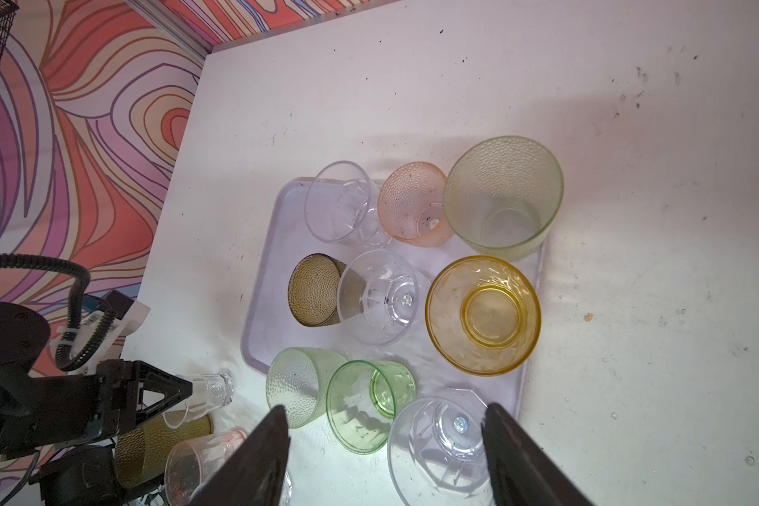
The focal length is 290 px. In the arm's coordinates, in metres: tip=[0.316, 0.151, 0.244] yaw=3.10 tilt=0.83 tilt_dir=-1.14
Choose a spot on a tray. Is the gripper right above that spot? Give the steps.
Tray: pixel (273, 330)
Spot straight below the gripper: (460, 372)
Error right in the image ≈ -0.287 m
Error up in the image ≈ 0.032 m
Image right, in the arm's axes = (cos(yaw), sin(yaw)) = (cos(3.10), sin(3.10)) = (-0.999, 0.042)
Image up, in the arm's axes = (-sin(yaw), cos(yaw)) = (-0.042, -0.999)
Move = error right · image right + error up · image up = -0.287 · (-0.999, 0.042) + 0.032 · (-0.042, -0.999) = (0.285, -0.044) m
New position = tip + move = (0.316, 0.151) + (0.285, -0.044) = (0.601, 0.107) m
Length of the move = √(0.285² + (-0.044)²) = 0.288 m
Lined up (within 0.02 m)? 0.288 ≥ 0.02, so no
